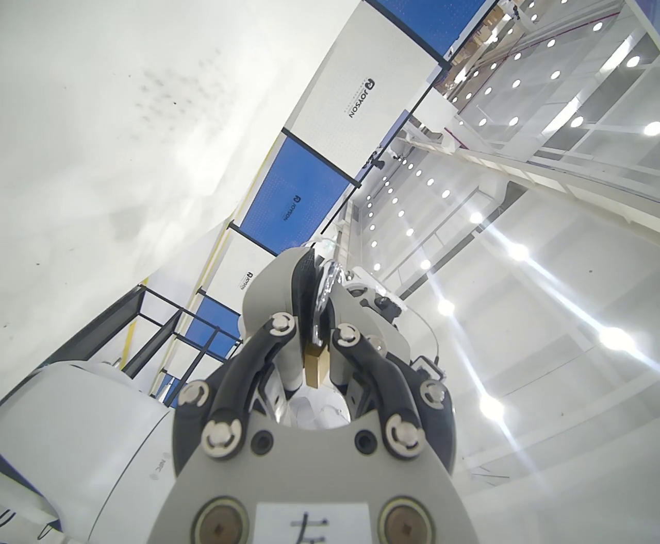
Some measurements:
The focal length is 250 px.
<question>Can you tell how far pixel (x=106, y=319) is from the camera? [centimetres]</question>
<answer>Somewhere near 182.7 centimetres.</answer>
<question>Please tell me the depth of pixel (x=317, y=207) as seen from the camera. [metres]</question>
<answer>Looks like 3.208 metres.</answer>
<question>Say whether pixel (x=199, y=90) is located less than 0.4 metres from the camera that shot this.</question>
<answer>yes</answer>
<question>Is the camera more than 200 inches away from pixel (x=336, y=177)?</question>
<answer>no</answer>
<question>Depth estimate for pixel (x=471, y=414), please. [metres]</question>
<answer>6.970 metres, roughly.</answer>
